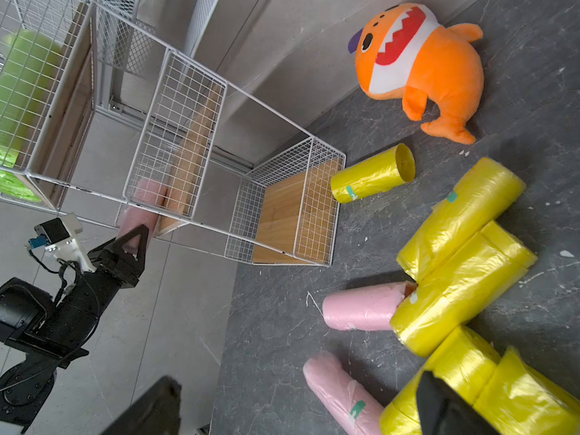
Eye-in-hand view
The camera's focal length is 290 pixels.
If someone viewed this photo upside down, would the yellow roll seen at x=386, y=170 look lower than the pink roll seen at x=352, y=405 to them? Yes.
Turn the image a quarter turn anticlockwise: which of the pink roll seen at x=352, y=405 or the yellow roll seen at x=386, y=170 is then nearer the left-hand edge? The yellow roll.
With x growing to the right, is centre_x minus the yellow roll seen at x=386, y=170's x less than zero? Yes.
